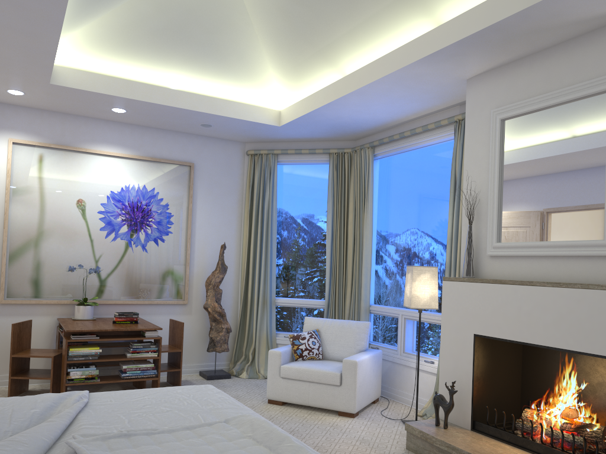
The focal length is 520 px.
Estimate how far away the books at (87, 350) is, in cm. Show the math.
Opposite edges: (68, 350), (101, 349)
Actual size ≈ 26.6 cm
Apparent size = sqrt((101 - 68)^2 + (350 - 349)^2) = 33 px
Depth = focal length * actual size / apparent size = 520 * 26.6 / 33 = 419.2 cm
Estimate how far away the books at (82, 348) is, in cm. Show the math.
Opposite edges: (68, 348), (99, 347)
Actual size ≈ 25.2 cm
Apparent size = sqrt((99 - 68)^2 + (348 - 347)^2) = 31 px
Depth = focal length * actual size / apparent size = 520 * 25.2 / 31 = 422.7 cm
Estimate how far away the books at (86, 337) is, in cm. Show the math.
Opposite edges: (70, 337), (99, 337)
Actual size ≈ 22.9 cm
Apparent size = 99 - 70 = 29 px
Depth = focal length * actual size / apparent size = 520 * 22.9 / 29 = 410.6 cm
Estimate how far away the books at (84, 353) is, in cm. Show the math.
Opposite edges: (67, 353), (100, 352)
Actual size ≈ 25.7 cm
Apparent size = sqrt((100 - 67)^2 + (353 - 352)^2) = 33 px
Depth = focal length * actual size / apparent size = 520 * 25.7 / 33 = 405.0 cm
